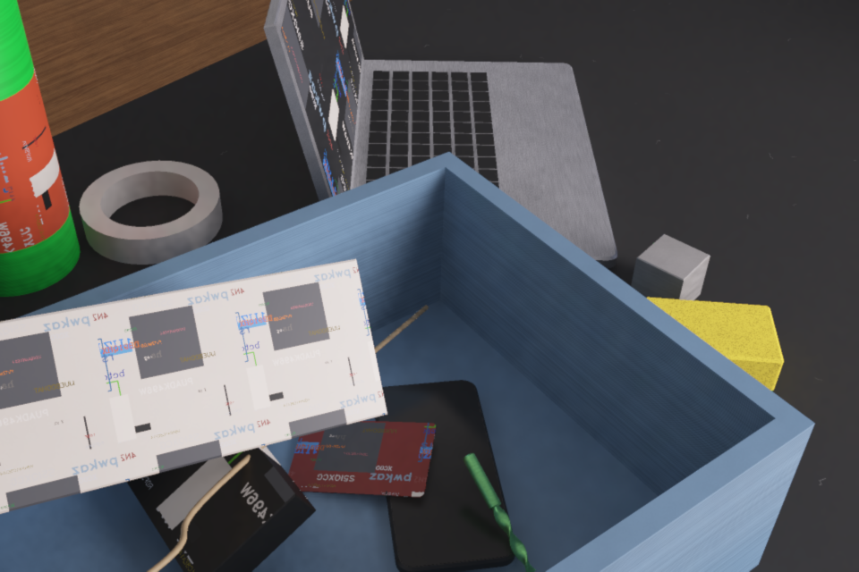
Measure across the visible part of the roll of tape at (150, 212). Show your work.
Real size ≈ 10.6 cm
Edge pixels: (84, 229), (219, 195)
Apparent size = √((219 - 84)² + (229 - 195)²) = 139 px
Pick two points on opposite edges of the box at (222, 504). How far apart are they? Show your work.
Real size ≈ 7.5 cm
Edge pixels: (165, 541), (281, 467)
Apparent size = √((281 - 165)² + (541 - 467)²) = 138 px
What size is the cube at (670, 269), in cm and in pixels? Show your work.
Real size ≈ 5.2 cm
Edge pixels: (636, 261), (703, 278)
Apparent size = √((703 - 636)² + (278 - 261)²) = 69 px
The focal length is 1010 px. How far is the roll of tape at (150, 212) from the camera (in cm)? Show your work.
Depth = focal length · real size / apparent size = 1010 · 10.6 / 139 = 77.0 cm
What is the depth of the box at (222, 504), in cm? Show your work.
Depth = focal length · real size / apparent size = 1010 · 7.5 / 138 = 54.9 cm
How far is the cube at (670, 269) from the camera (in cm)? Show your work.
Depth = focal length · real size / apparent size = 1010 · 5.2 / 69 = 76.1 cm
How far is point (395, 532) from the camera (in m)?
0.58
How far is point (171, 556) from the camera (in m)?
0.49
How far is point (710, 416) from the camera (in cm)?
54.3
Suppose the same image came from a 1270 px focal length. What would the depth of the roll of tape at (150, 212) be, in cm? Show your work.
Depth = focal length · real size / apparent size = 1270 · 10.6 / 139 = 96.8 cm
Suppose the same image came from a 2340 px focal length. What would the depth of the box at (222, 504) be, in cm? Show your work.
Depth = focal length · real size / apparent size = 2340 · 7.5 / 138 = 127.2 cm
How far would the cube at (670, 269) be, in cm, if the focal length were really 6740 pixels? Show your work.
Depth = focal length · real size / apparent size = 6740 · 5.2 / 69 = 507.9 cm
